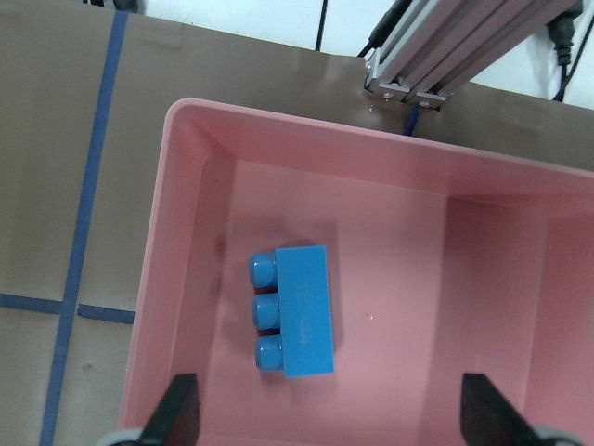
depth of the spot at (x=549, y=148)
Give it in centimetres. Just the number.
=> 38.6
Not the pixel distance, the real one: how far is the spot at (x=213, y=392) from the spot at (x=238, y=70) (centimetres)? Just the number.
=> 26.2
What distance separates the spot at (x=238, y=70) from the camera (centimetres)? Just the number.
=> 35.6
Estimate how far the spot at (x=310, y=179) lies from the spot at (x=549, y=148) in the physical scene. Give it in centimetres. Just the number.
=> 22.0
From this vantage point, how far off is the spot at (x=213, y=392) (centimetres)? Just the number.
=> 34.1
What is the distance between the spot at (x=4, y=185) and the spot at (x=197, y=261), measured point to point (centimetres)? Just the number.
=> 16.0
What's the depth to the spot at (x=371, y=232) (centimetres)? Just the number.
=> 36.1
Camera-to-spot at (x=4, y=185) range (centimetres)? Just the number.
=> 33.3
